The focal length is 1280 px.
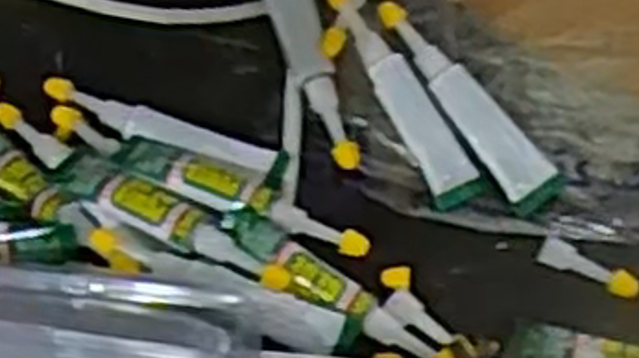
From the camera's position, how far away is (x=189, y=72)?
0.442 meters

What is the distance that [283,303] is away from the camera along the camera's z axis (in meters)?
0.382

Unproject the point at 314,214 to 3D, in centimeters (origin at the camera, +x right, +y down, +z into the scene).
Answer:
(-0.1, 1.1, 40.6)

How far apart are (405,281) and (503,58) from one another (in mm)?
88

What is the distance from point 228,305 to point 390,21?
0.380 feet

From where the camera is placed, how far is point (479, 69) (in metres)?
0.432

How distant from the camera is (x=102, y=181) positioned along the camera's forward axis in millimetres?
405

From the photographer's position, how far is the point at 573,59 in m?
0.434

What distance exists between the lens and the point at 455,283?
0.399m

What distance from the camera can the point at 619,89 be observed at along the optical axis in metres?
0.428

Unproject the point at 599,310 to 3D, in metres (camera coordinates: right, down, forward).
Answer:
(0.086, 0.041, 0.390)

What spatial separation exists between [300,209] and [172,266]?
45mm

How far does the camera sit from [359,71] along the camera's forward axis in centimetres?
42.7

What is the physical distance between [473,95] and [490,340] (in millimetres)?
83

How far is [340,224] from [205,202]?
4.3 centimetres

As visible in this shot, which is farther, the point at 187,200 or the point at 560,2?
the point at 560,2

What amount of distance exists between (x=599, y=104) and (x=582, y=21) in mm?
33

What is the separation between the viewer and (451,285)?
39.8 cm

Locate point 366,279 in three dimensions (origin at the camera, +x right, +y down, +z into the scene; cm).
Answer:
(1.5, 3.1, 39.5)

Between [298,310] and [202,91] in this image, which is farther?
[202,91]
